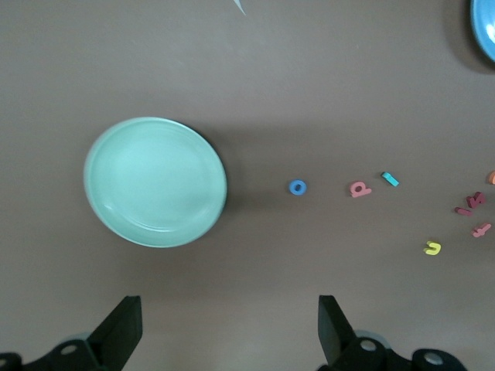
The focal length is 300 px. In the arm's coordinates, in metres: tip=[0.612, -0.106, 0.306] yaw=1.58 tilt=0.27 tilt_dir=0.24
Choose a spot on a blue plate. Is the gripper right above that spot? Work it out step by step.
Blue plate: pixel (155, 179)
Going straight down, the gripper lands at: (229, 160)
Error right in the picture ≈ -0.112 m
Error up in the picture ≈ -0.024 m
Picture right, in the arm's axes = (cos(yaw), sin(yaw)) = (cos(1.58), sin(1.58)) = (-0.009, 1.000)
Picture up, in the arm's axes = (-sin(yaw), cos(yaw)) = (-1.000, -0.009)
Move = error right * picture right + error up * picture up = -0.112 * (-0.009, 1.000) + (-0.024) * (-1.000, -0.009) = (0.025, -0.112) m
New position = tip + move = (0.612, -0.106) + (0.025, -0.112) = (0.637, -0.218) m
Distance to move = sqrt(0.025^2 + (-0.112)^2) = 0.115 m
Lined up (within 0.02 m)? 0.115 >= 0.02, so no
